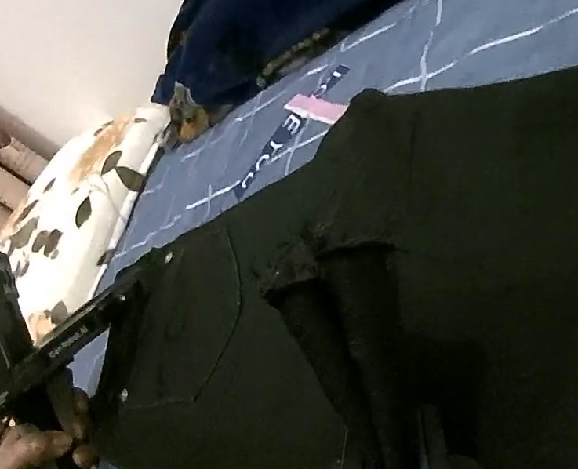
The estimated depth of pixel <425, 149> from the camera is 21.6cm.
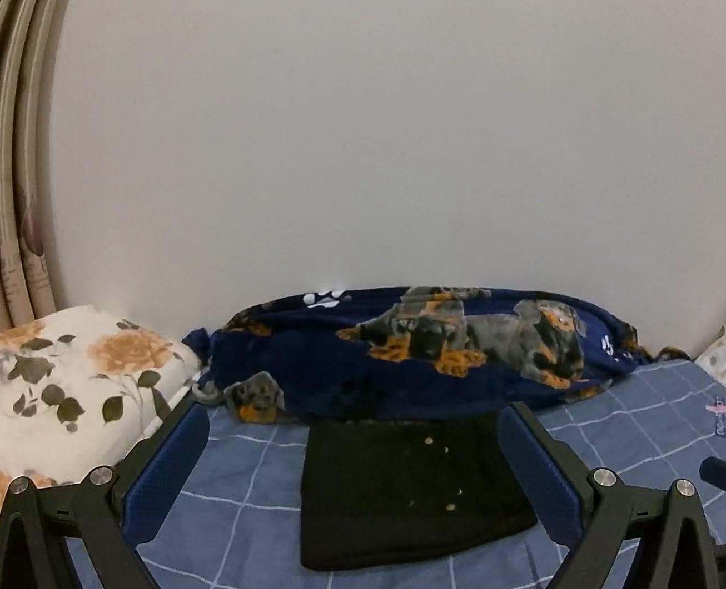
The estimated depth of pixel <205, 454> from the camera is 43.4cm.
